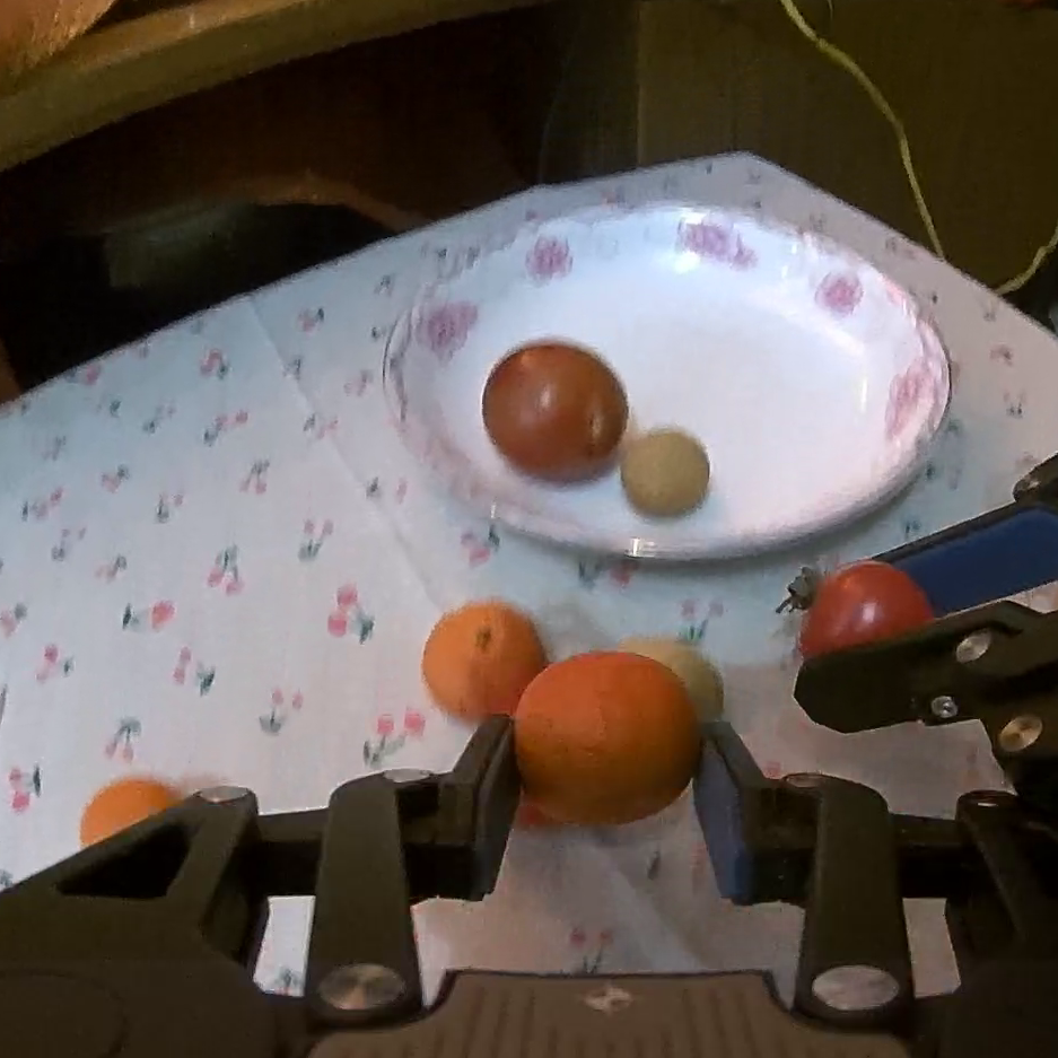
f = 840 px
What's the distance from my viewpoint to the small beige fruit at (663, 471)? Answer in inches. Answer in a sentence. From where the picture was taken, the small beige fruit at (663, 471) is about 9.2 in away.
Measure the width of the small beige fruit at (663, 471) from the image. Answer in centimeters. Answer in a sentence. For the small beige fruit at (663, 471), the width is 2.6 cm.
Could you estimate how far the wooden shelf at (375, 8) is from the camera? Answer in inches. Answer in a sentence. The z-distance from the camera to the wooden shelf at (375, 8) is 11.2 in.
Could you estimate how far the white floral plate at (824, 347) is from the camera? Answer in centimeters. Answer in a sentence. Measured from the camera, the white floral plate at (824, 347) is 29.3 cm away.
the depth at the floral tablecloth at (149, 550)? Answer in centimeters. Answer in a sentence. From the lens, the floral tablecloth at (149, 550) is about 24.9 cm away.
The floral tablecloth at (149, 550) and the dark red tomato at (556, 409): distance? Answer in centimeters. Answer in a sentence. Taking depth into account, the floral tablecloth at (149, 550) and the dark red tomato at (556, 409) are 14.3 cm apart.
